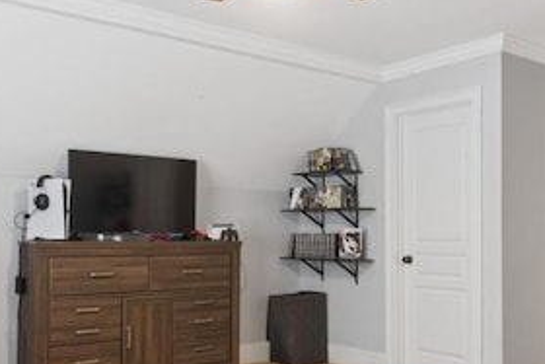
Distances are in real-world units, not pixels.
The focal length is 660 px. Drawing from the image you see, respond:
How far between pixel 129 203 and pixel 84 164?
41cm

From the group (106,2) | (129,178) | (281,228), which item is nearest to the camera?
(106,2)

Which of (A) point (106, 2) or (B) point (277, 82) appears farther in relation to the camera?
(B) point (277, 82)

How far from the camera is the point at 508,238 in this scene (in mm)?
4277

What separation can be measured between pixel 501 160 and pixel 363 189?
4.22 ft

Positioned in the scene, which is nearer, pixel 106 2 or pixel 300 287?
pixel 106 2

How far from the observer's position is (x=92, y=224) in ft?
14.9

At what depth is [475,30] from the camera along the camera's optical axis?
13.8 feet

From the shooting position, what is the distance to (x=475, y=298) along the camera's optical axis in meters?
4.37

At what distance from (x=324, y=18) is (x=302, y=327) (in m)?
2.46

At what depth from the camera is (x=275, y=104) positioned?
503 centimetres

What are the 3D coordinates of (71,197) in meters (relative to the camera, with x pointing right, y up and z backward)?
(-1.31, -0.11, -4.44)

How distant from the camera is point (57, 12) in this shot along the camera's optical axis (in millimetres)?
3729

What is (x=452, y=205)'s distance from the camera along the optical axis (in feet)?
15.2

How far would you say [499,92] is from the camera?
4.30 meters

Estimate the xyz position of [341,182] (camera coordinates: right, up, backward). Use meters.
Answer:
(0.58, -0.01, -5.45)

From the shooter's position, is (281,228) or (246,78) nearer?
(246,78)

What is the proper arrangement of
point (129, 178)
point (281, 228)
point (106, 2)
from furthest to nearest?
point (281, 228)
point (129, 178)
point (106, 2)

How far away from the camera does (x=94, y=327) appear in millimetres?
4274

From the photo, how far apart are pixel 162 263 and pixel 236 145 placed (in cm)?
117

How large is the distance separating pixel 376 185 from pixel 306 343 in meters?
1.38

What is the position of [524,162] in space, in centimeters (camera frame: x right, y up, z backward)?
(170, 13, -441)

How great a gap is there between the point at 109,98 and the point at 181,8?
83 cm
